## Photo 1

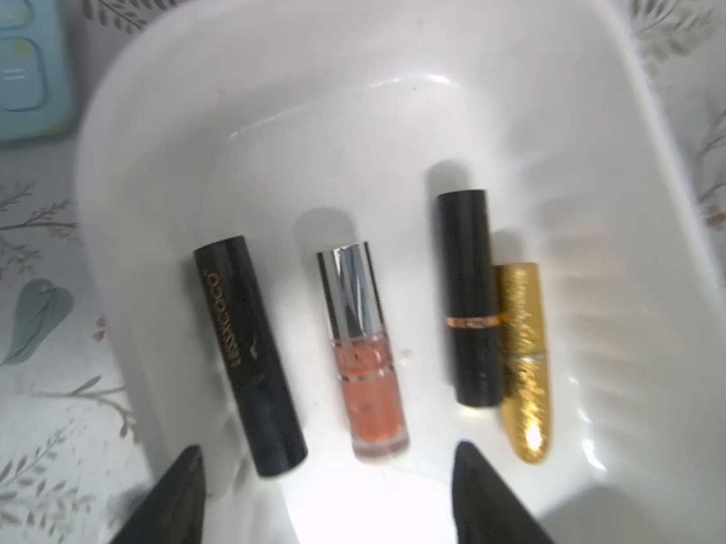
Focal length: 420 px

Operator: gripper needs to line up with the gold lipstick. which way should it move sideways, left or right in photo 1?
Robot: right
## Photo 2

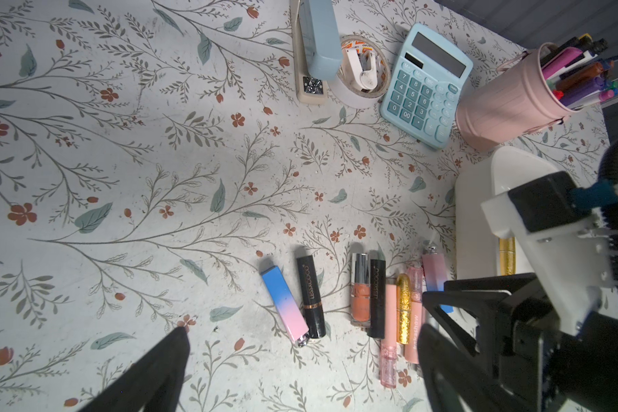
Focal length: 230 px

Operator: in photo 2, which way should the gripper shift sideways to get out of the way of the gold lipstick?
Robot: left
